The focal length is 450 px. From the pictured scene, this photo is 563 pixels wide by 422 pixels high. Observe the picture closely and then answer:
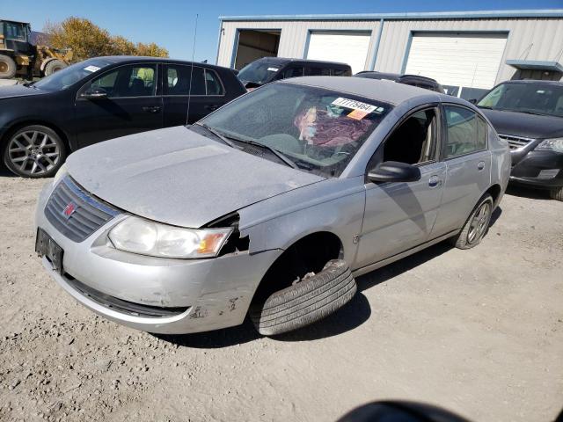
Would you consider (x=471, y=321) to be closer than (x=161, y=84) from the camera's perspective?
Yes

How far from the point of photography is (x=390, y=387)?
2627 mm

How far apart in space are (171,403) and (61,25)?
57940 mm

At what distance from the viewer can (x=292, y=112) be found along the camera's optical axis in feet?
11.5

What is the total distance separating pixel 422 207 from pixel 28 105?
15.2 ft

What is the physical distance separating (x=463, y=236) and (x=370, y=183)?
2.15 meters

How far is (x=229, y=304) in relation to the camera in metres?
2.45

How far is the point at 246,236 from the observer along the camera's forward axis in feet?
7.80

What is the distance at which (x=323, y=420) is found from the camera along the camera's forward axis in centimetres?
230

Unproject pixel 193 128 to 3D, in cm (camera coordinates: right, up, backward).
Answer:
(-74, 69, -375)

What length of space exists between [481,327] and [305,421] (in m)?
1.81

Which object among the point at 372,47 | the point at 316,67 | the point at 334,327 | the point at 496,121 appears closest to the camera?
the point at 334,327

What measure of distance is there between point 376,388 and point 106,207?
187 centimetres

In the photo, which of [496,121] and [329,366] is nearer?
[329,366]

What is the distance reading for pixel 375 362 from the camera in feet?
9.28

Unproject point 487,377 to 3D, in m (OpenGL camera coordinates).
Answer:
(1.31, -1.06, -2.83)

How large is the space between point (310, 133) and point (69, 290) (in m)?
1.88

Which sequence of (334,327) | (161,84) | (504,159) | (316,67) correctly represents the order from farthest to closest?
(316,67), (161,84), (504,159), (334,327)

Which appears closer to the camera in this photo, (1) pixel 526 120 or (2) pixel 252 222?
(2) pixel 252 222

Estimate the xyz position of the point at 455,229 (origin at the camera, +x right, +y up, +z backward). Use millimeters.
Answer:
(1729, -188, -4434)

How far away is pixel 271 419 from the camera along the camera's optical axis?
2268mm

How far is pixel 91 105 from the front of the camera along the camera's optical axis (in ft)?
18.6

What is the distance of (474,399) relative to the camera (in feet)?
8.57
